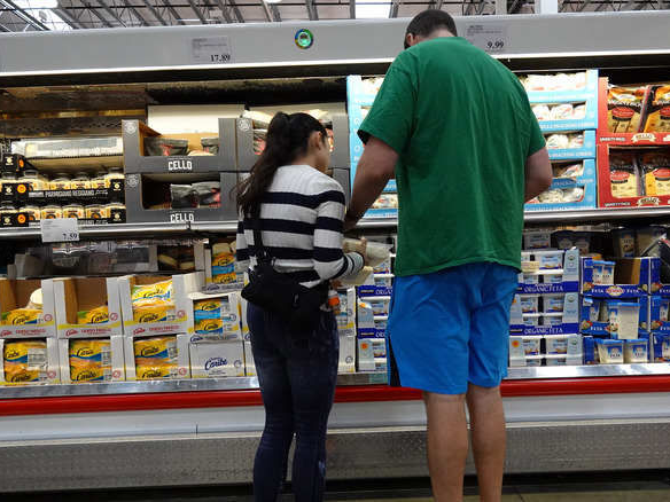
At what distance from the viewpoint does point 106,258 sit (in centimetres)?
284

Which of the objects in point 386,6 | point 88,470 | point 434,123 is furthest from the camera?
point 386,6

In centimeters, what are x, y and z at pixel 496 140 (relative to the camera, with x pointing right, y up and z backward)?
(46, 31, -139)

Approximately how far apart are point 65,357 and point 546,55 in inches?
102

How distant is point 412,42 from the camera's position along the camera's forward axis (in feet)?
5.19

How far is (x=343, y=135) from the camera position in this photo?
2.30 m

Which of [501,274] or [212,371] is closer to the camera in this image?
[501,274]

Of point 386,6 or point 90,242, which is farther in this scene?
point 386,6

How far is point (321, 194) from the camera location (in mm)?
1512

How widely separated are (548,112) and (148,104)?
2104 mm

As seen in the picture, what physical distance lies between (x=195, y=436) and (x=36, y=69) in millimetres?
1735

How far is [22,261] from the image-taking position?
2.65m

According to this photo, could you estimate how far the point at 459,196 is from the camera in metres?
1.32

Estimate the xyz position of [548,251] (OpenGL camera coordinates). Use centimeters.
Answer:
(104, 0, -235)

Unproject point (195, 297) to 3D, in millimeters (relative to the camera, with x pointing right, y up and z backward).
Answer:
(-637, -214, -2321)

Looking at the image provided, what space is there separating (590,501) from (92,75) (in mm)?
2950

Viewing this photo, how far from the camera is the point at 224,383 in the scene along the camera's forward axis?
2223 mm

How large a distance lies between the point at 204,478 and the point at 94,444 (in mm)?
483

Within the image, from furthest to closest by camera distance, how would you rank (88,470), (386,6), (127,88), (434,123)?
(386,6), (127,88), (88,470), (434,123)

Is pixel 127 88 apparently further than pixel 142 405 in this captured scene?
Yes

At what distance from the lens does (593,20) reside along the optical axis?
212 centimetres

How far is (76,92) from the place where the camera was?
8.66 feet

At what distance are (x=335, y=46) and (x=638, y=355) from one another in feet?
6.57
